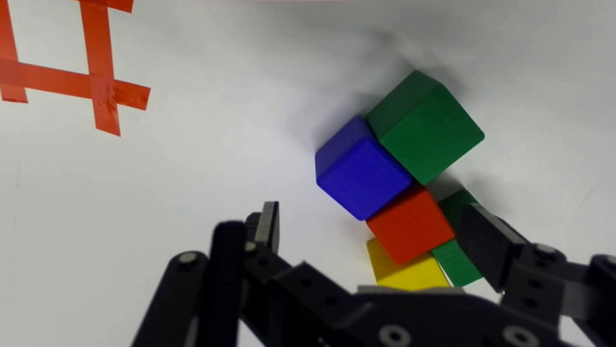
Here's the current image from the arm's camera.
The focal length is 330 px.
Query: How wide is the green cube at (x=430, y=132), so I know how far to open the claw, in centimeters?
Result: 5.0 centimeters
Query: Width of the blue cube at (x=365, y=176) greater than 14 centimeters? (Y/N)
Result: N
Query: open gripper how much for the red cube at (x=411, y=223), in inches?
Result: 1.9 inches
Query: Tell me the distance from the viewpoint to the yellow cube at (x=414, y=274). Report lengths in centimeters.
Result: 26.2 centimeters
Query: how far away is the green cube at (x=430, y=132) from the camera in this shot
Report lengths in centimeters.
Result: 20.9 centimeters
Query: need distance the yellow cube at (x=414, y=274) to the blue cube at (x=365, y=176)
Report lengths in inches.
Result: 3.9 inches
